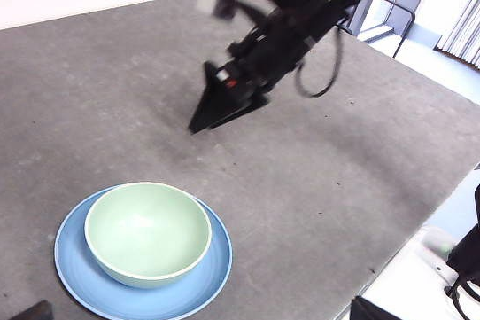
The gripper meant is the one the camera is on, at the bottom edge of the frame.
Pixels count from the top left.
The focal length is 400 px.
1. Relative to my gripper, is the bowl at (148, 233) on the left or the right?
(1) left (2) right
(1) left
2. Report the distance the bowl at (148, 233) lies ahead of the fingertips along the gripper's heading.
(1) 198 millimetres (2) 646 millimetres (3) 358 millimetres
(3) 358 millimetres
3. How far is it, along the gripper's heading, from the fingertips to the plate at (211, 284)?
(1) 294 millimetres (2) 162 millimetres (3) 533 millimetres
(1) 294 millimetres
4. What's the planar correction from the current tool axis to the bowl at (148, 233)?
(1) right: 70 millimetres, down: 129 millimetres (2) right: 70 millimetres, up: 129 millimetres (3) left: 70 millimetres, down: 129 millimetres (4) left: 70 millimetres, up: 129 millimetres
(3) left: 70 millimetres, down: 129 millimetres
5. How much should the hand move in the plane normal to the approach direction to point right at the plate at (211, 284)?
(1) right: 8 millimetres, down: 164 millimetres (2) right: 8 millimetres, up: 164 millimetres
(1) right: 8 millimetres, down: 164 millimetres
